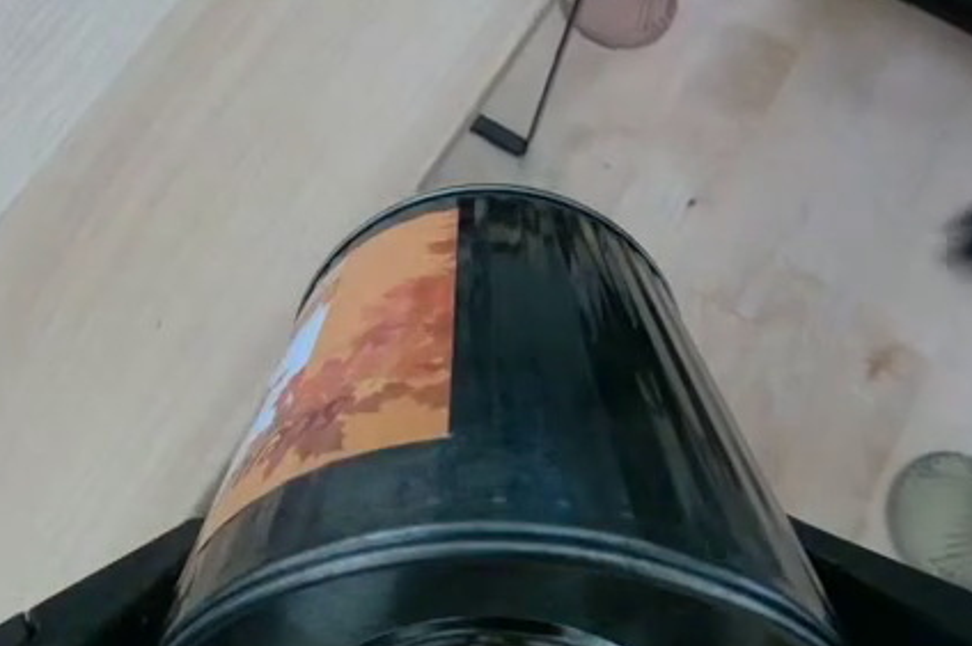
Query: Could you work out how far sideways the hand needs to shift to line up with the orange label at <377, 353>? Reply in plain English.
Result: Roughly 1.3cm to the left for the orange label at <377, 353>.
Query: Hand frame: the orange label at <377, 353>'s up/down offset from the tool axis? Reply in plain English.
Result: It's 3.2cm up.
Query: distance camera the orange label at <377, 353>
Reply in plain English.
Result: Somewhere near 8.8cm.
